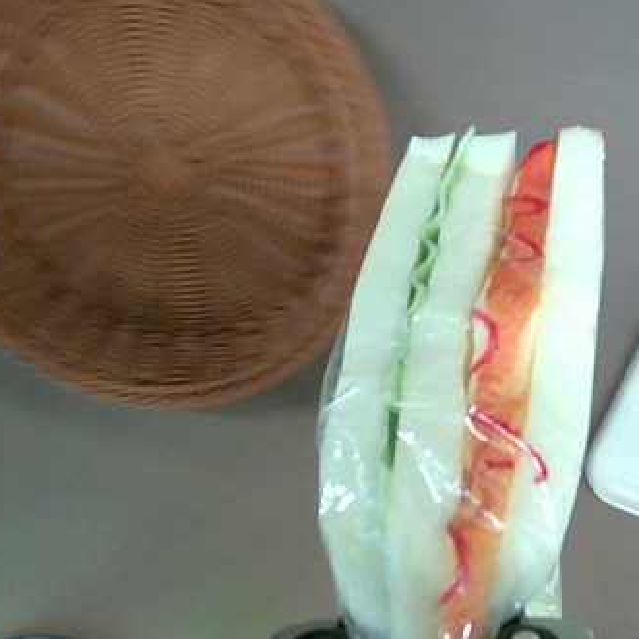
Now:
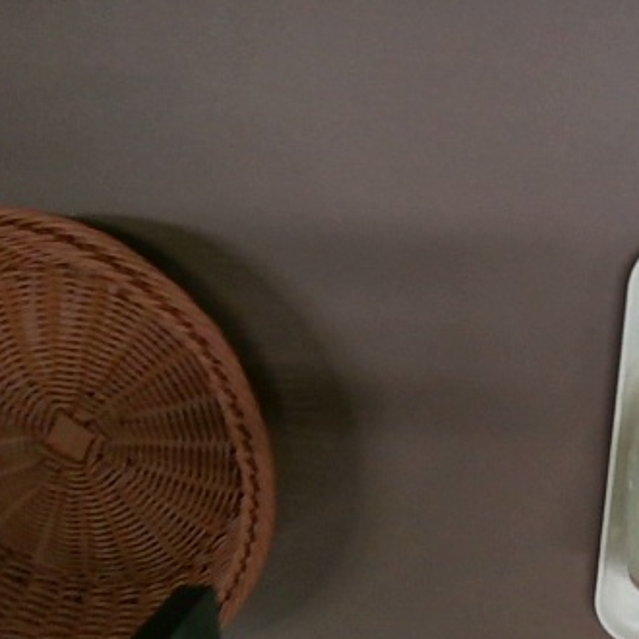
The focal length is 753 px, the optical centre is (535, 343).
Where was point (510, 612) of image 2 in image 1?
hidden
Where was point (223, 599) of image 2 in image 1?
[282, 358]
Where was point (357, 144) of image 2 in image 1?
[534, 0]
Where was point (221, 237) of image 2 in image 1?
[380, 36]
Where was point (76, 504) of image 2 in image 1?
[140, 237]
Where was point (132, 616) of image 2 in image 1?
[165, 359]
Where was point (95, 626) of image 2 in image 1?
[124, 357]
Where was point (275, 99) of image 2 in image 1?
out of view
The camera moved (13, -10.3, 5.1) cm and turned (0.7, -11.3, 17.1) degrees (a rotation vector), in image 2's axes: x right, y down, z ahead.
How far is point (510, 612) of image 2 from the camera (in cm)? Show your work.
In image 1: hidden, so can't triangulate
Depth ≈ 49.4 cm
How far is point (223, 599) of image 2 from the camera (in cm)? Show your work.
In image 1: (282, 358)
Lens distortion: small
Without the rotation = (282, 358) rotated by (-0.7, 11.3, -17.1) degrees = (453, 415)
Shift in x = 453 - 223 = 230 px
Pixels from centre = 453 - 535 = -82 px
Depth = (focal length · move right - pixels from centre · move ahead) / shift = (753 · 13 - (-82) · 5.1) / 230 = (9789 - (-418.2)) / 230 = 10207.2 / 230 = 44.4 cm
